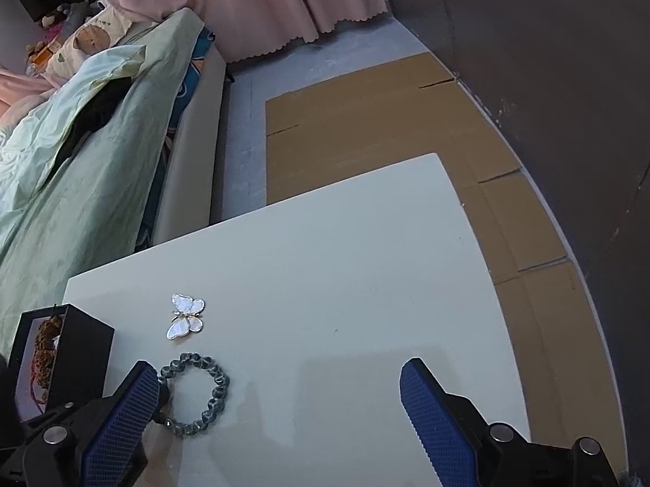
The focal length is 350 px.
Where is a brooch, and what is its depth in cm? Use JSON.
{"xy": [184, 316], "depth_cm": 28.2}
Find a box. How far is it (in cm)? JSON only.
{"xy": [80, 355], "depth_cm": 27.2}
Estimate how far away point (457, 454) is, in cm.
6.9
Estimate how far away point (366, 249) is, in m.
0.24
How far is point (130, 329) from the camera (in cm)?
30.9
